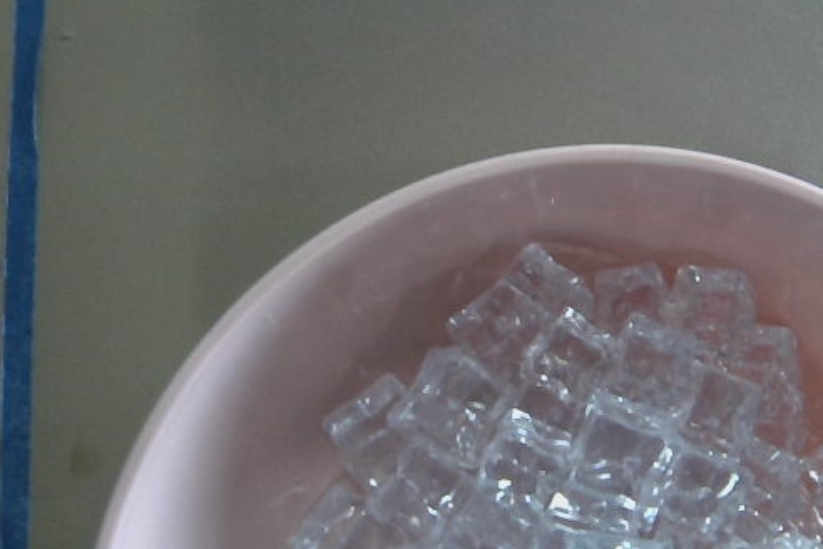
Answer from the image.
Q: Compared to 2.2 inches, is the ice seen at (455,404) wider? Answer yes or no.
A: no
